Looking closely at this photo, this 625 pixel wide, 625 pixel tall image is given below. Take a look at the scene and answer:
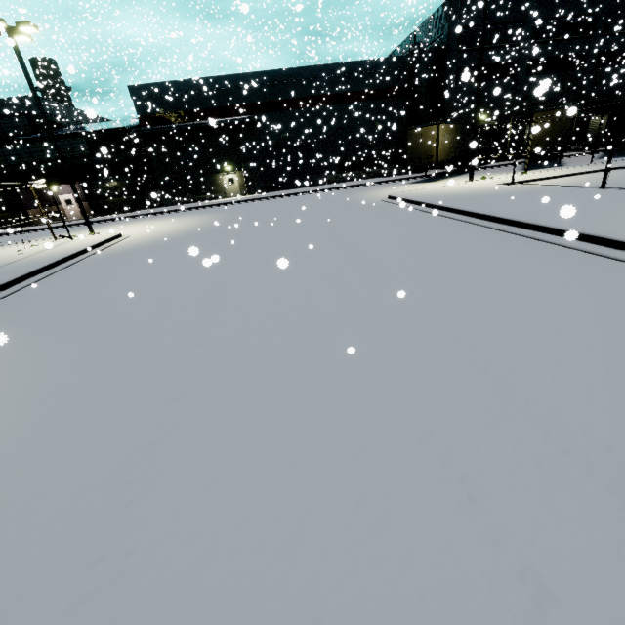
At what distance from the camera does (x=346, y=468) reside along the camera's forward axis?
269 cm

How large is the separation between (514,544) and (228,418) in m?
2.65

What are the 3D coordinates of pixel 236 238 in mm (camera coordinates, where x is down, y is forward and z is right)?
(-3093, 13109, -3175)

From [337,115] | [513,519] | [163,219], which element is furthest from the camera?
[337,115]

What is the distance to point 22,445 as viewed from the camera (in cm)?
341

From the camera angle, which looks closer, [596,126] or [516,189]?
[516,189]

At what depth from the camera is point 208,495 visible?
2609mm

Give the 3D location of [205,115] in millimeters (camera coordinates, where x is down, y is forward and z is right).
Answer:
(-19766, 31391, -10741)

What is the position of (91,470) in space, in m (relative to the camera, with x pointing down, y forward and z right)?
(1.52, 3.00, -2.12)

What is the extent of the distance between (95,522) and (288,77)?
3768 centimetres

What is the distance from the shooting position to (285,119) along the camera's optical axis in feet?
107

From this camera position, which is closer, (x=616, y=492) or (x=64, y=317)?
(x=616, y=492)

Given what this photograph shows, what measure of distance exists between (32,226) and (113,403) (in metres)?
40.3

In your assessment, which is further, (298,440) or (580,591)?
(298,440)

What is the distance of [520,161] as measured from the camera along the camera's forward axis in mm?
30859

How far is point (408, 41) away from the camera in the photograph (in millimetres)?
39094

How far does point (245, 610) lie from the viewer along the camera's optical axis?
1.90 meters

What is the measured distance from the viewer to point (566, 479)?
237cm

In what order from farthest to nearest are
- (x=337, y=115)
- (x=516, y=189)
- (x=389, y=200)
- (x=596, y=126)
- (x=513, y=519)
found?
(x=596, y=126)
(x=337, y=115)
(x=389, y=200)
(x=516, y=189)
(x=513, y=519)

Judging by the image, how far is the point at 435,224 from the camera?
11070mm

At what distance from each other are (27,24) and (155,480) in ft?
75.0

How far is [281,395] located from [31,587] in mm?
2371

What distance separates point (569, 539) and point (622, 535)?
1.08 ft
